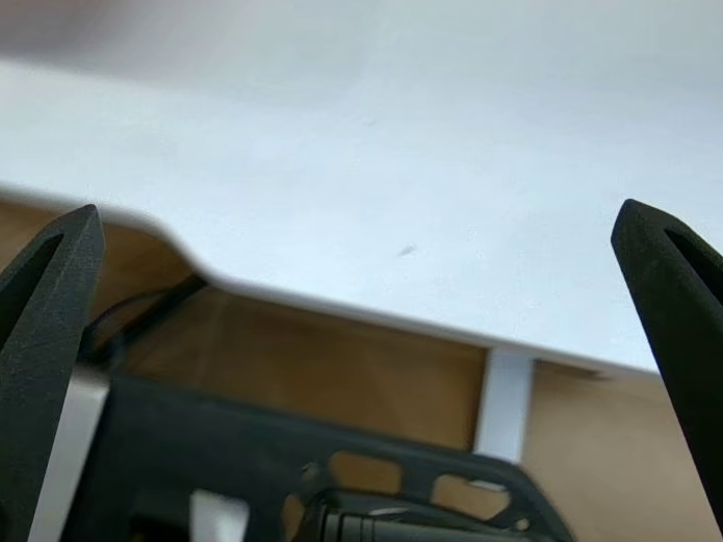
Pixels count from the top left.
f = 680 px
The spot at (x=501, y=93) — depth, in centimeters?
45.3
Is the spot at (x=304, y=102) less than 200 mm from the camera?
No
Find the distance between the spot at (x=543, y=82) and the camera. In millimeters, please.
462
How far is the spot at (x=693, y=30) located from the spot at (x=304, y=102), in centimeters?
29.2
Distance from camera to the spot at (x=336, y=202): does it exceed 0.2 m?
Yes
